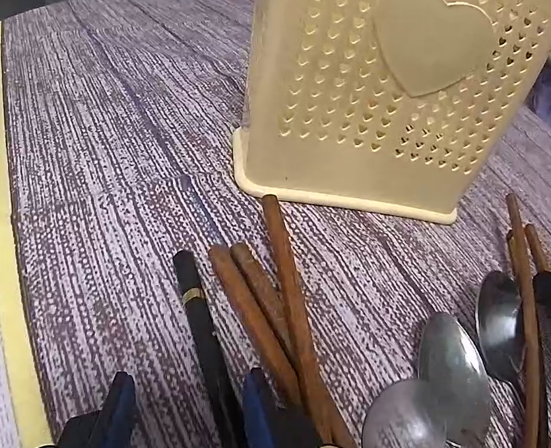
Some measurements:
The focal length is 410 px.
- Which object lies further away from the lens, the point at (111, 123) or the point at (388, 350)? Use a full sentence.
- Of the point at (111, 123) and the point at (388, 350), the camera is farther from the point at (111, 123).
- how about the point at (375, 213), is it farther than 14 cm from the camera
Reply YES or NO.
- YES
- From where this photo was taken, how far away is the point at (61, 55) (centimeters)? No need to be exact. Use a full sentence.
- The camera depth at the point at (61, 55) is 28 cm.
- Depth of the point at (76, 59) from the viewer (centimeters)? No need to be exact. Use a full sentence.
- The camera sees the point at (76, 59) at a depth of 28 cm.
